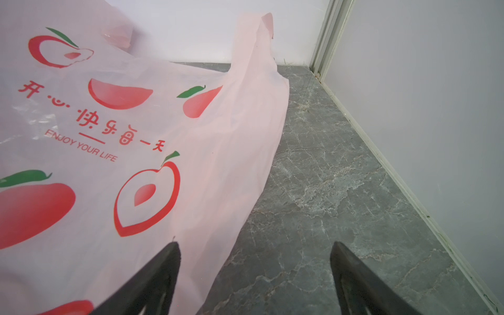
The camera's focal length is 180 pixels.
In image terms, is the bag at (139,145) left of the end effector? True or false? True
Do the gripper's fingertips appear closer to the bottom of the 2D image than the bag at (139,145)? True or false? True
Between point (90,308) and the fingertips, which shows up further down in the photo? Point (90,308)
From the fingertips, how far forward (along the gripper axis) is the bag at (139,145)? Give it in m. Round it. 0.12 meters
